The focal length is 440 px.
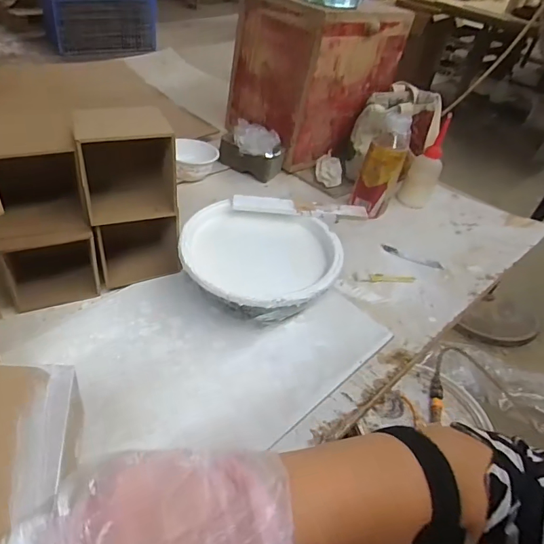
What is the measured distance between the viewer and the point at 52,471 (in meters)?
0.24

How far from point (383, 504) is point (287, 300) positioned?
11.58 inches

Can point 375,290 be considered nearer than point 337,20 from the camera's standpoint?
Yes

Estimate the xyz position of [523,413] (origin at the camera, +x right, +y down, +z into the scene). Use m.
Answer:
(0.671, 0.381, 1.274)

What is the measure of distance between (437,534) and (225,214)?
0.47 metres

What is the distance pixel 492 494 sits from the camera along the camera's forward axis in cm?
28.0

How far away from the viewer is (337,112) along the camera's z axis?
2.985 feet

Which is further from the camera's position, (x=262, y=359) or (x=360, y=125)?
(x=360, y=125)

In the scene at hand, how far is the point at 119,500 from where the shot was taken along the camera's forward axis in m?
0.19

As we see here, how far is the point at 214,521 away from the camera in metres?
0.20

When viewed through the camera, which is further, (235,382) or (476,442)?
(235,382)

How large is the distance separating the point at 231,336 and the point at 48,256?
28.4 cm

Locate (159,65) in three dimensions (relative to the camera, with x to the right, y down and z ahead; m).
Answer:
(-0.370, -0.672, 1.383)

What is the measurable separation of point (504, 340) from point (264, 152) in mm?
1165

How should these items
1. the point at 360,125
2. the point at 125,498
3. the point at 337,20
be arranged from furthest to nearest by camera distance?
1. the point at 360,125
2. the point at 337,20
3. the point at 125,498

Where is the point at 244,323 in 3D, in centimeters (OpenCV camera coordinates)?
(-4.0, 6.9, 59.6)

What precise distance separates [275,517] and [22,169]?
460 mm

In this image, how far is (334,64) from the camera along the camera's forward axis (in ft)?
2.76

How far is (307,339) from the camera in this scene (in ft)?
1.96

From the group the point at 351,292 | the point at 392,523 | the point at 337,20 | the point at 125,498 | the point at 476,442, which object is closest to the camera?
the point at 125,498

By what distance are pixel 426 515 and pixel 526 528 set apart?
0.181 feet

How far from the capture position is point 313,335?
23.79 inches

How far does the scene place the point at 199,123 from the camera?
1003mm
